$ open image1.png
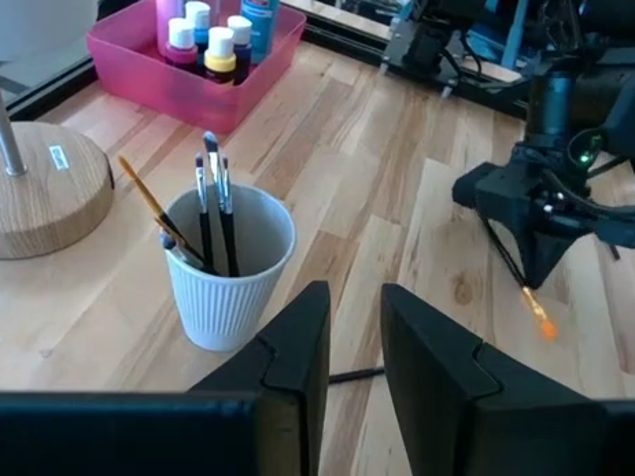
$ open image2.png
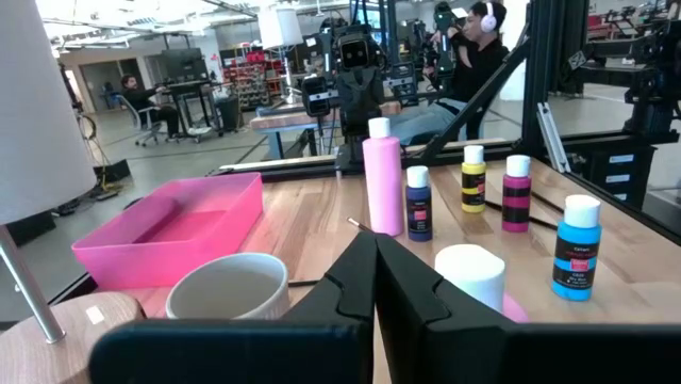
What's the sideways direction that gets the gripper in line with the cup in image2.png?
left

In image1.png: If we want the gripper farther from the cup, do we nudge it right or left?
right

